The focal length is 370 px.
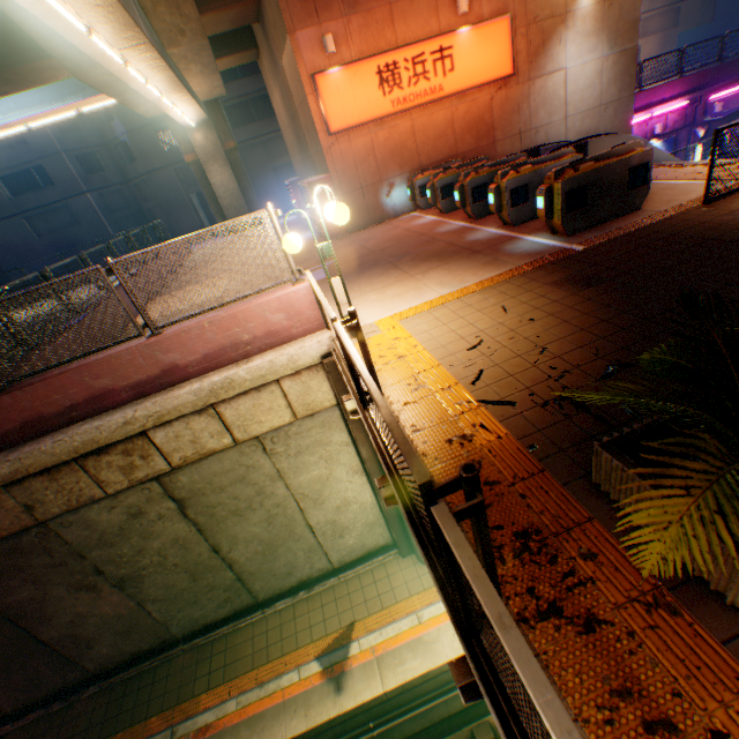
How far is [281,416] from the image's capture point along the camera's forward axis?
22.7 feet

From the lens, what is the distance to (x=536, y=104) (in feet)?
44.0

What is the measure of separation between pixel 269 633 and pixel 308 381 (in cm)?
640

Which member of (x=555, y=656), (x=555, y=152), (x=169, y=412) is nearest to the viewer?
(x=555, y=656)

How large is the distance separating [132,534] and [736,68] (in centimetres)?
3267

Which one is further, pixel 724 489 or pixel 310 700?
pixel 310 700

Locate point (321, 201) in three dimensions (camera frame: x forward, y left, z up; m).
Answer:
(13.12, 1.70, 5.97)

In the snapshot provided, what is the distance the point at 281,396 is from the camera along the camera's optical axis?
22.1 ft

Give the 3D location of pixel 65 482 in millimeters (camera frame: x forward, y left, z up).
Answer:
(6363, 5240, -1939)

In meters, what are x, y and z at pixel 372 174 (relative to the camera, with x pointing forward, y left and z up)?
(13.02, -0.10, 6.86)

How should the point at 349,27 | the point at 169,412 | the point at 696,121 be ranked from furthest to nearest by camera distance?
the point at 696,121 > the point at 349,27 > the point at 169,412

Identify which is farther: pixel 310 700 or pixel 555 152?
pixel 555 152

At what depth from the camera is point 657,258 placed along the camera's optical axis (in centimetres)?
550

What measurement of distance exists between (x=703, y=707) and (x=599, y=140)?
12.4 meters

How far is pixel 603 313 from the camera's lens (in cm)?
467

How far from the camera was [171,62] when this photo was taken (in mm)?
12320

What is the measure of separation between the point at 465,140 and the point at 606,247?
9371mm

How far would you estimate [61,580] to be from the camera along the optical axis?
23.9 feet

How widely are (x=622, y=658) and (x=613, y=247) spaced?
20.5 feet

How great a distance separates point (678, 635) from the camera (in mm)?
1942

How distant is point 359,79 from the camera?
454 inches

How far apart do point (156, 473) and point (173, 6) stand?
1288cm

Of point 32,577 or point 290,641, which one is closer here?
point 32,577
